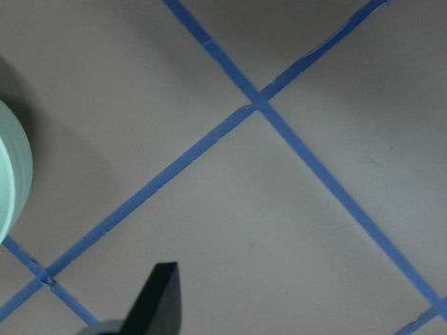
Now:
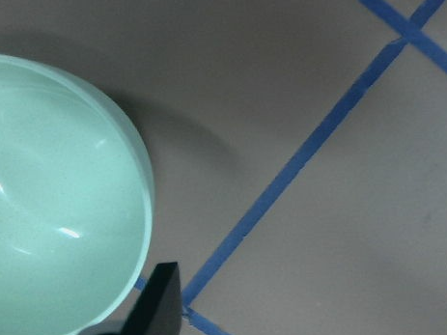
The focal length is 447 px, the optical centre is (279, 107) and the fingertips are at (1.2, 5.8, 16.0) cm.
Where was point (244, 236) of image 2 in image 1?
[107, 231]
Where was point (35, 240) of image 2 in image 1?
out of view
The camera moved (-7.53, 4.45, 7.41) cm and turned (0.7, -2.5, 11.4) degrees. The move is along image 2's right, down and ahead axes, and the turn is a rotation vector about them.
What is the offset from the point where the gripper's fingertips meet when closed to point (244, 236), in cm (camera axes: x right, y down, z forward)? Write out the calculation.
In image 1: (107, 231)
Lens distortion: small
With the camera's turn undone = (107, 231) rotated by (-0.7, 2.5, -11.4) degrees = (156, 264)
Shift in x = 156 - 244 = -88 px
Pixels from centre = 156 - 279 = -123 px
Depth = (focal length × move right - pixels from centre × move ahead) / shift = (447 × (-7.53) - (-123) × 7.41) / (-88) = (-3365.91 - (-911.43)) / (-88) = -2454.48 / (-88) = 27.9 cm
Right of the camera = (x - centre x) × depth / focal length = (244 - 279) × 27.9 / 447 = -2.2 cm
Down from the camera = (y - centre y) × depth / focal length = (236 - 107) × 27.9 / 447 = 8.1 cm
From the fingertips = (right, down, depth) - fingertips = (-2.2, 8.1, 27.9) - (1.2, 5.8, 16.0) = (-3.4, 2.3, 11.9) cm
Between the fingers? no
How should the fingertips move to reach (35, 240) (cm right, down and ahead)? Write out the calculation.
In image 1: out of view, so can't triangulate
Estimated depth ≈ 26.5 cm
Right of the camera = (x - centre x) × depth / focal length = (35 - 279) × 26.5 / 447 = -14.5 cm
Down from the camera = (y - centre y) × depth / focal length = (240 - 107) × 26.5 / 447 = 7.9 cm
From the fingertips = (right, down, depth) - fingertips = (-14.5, 7.9, 26.5) - (1.2, 5.8, 16.0) = (-15.7, 2.1, 10.5) cm
Between the fingers? no
